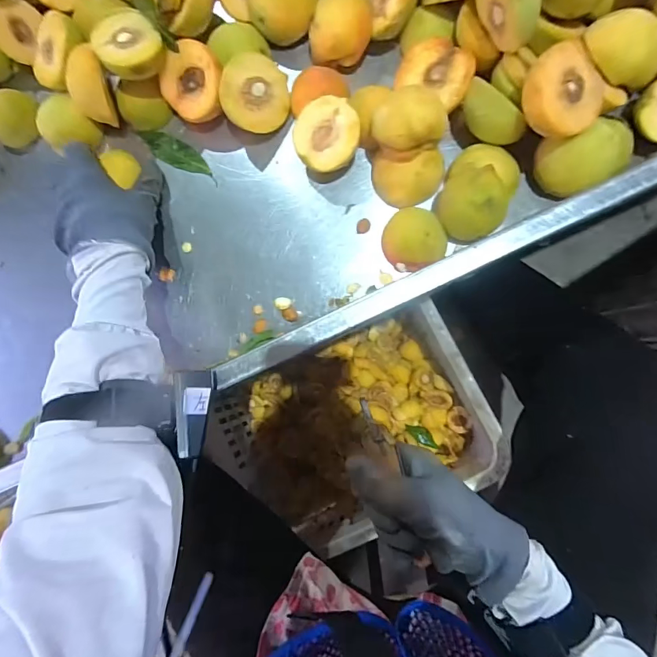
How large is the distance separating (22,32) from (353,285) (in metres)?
0.446

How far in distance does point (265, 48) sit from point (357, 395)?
44.3 cm

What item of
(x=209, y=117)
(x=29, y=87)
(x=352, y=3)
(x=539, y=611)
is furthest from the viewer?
(x=29, y=87)

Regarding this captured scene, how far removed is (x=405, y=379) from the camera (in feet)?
1.910

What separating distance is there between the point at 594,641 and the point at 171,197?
508mm

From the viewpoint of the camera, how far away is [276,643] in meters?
0.385

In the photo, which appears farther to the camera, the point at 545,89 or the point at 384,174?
the point at 384,174

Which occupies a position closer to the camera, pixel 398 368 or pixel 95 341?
pixel 95 341

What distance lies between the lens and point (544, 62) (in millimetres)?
294

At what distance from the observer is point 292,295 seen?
396 millimetres

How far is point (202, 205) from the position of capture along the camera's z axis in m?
0.414

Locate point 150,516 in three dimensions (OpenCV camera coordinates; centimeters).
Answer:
(-10.5, 11.2, 23.4)

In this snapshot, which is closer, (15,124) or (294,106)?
(294,106)

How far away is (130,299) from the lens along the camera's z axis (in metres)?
0.334

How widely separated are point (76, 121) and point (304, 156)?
0.246 m

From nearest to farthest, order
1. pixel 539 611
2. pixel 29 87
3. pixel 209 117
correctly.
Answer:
pixel 539 611
pixel 209 117
pixel 29 87

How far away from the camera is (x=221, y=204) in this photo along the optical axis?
41.4 centimetres

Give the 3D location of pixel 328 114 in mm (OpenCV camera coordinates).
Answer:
(0, -197, 364)

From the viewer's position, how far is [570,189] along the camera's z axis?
13.48 inches

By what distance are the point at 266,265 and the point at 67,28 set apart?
0.299m

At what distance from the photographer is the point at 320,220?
0.399 m

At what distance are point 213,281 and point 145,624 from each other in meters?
0.289

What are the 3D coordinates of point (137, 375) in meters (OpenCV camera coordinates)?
(-0.141, 0.035, 0.293)
